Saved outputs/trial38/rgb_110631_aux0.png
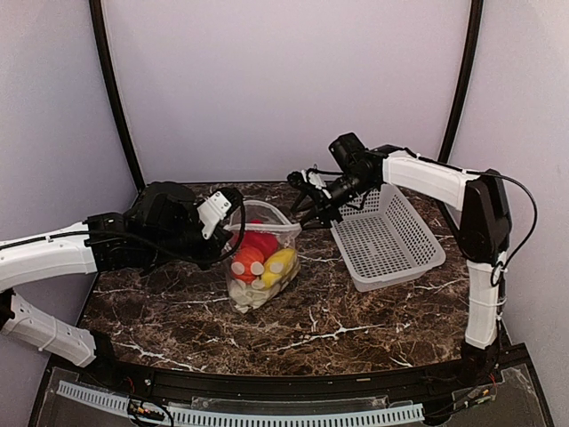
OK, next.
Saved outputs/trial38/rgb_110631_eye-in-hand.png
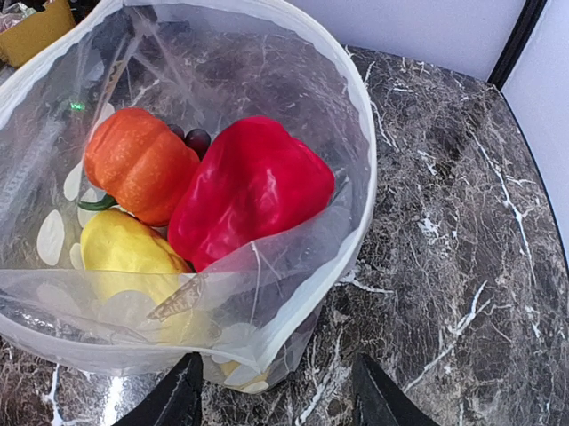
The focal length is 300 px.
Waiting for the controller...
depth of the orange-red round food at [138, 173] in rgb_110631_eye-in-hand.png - 14.4 centimeters
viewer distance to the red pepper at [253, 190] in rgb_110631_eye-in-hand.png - 13.5 centimeters
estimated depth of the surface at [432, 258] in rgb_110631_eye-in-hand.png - 30.0 centimeters
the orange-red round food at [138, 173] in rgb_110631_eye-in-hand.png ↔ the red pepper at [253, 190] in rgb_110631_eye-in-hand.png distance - 6.2 centimeters
